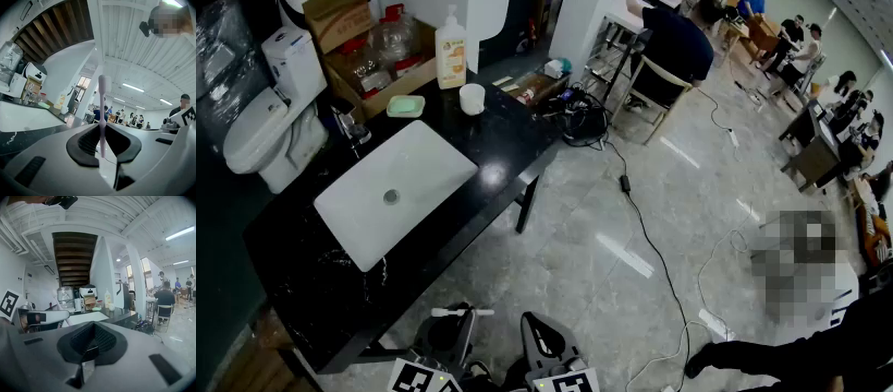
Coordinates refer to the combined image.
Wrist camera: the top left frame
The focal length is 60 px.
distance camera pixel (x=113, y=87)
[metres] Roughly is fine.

Close to 3.60 metres.

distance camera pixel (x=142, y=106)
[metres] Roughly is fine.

Close to 3.55 metres.

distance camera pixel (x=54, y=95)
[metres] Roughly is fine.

Close to 1.09 metres.

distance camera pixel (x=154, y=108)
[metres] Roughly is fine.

Close to 3.34 metres.

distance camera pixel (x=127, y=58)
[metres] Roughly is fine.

Close to 1.56 metres.

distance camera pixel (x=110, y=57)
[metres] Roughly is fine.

Close to 1.76 metres.

